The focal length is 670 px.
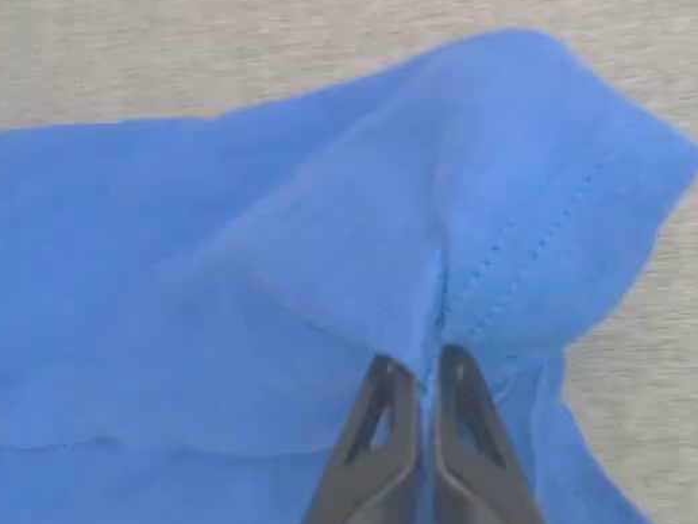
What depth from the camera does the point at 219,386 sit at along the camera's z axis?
189mm

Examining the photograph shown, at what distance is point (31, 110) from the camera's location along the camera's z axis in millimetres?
229

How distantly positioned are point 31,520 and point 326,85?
0.544ft

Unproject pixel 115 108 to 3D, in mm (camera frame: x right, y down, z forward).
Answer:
(-74, -49, 221)

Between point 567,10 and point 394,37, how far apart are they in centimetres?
4.9

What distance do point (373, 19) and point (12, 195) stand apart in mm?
122

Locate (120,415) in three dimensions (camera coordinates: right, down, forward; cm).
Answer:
(-6.7, 4.6, 19.9)

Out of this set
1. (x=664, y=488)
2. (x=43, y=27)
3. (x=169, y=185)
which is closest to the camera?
(x=664, y=488)

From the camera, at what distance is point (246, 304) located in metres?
0.184

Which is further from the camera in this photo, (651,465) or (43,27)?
(43,27)

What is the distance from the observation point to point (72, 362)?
20.5cm

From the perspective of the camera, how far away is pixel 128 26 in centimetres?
22.3

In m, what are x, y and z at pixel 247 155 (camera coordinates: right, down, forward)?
(-0.028, -0.030, 0.193)

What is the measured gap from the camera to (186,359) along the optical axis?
19.3 cm

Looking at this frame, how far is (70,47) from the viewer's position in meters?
0.228

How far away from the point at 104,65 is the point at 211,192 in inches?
2.57

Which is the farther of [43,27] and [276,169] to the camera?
[43,27]

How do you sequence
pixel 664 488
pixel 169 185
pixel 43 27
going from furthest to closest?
pixel 43 27 > pixel 169 185 > pixel 664 488

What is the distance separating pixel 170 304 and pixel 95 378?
0.034 m

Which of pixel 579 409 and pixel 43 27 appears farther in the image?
pixel 43 27

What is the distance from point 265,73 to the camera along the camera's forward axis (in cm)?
20.8

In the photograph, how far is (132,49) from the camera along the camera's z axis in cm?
22.2

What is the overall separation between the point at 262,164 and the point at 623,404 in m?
0.120
